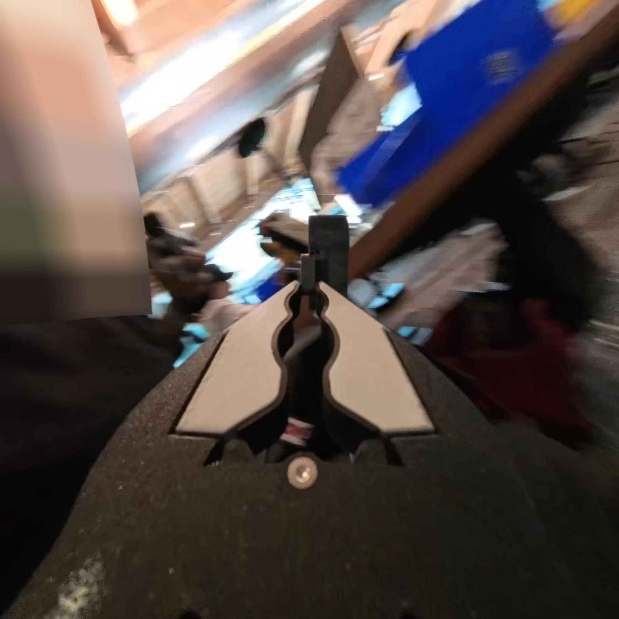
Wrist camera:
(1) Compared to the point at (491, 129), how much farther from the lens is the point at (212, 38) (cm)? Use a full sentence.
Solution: From the viewpoint, the point at (212, 38) is farther than the point at (491, 129) by approximately 192 cm.
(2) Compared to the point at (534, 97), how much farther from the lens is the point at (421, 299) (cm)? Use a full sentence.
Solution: From the viewpoint, the point at (421, 299) is farther than the point at (534, 97) by approximately 150 cm.
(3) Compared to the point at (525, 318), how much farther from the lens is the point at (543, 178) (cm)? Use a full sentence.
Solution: From the viewpoint, the point at (543, 178) is farther than the point at (525, 318) by approximately 94 cm.
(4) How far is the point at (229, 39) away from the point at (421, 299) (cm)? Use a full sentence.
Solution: The point at (421, 299) lies at a distance from the point at (229, 39) of about 275 cm.
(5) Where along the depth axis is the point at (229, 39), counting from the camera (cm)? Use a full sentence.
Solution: Seen from the camera, the point at (229, 39) lies at a depth of 225 cm.
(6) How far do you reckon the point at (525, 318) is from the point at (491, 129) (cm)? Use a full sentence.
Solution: A string stretched from the point at (525, 318) to the point at (491, 129) would measure 57 cm.
